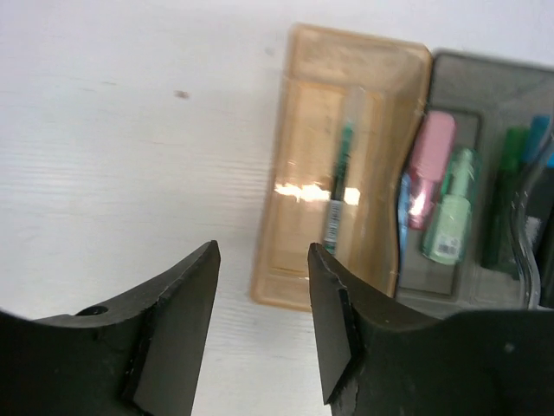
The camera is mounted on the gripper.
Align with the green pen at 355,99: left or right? Right.
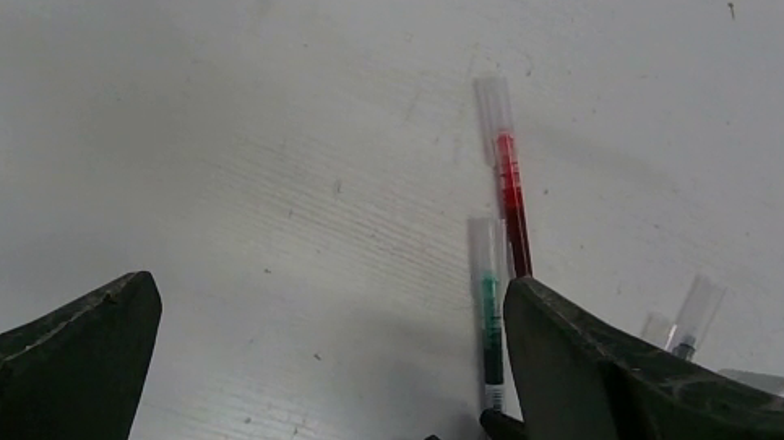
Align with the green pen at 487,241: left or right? Right.
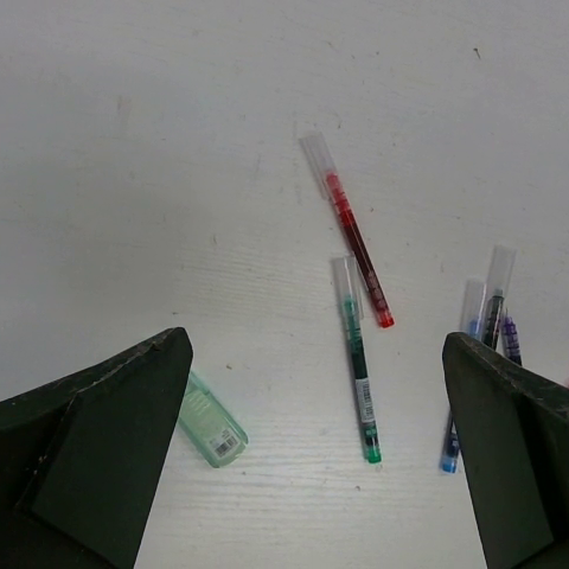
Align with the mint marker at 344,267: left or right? Right.
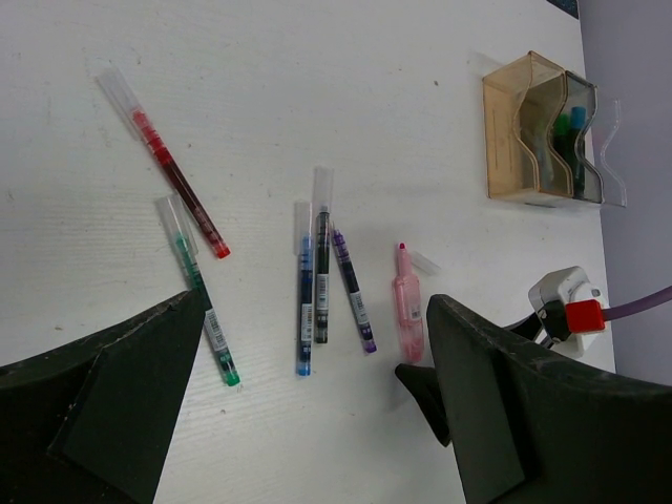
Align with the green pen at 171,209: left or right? Left.
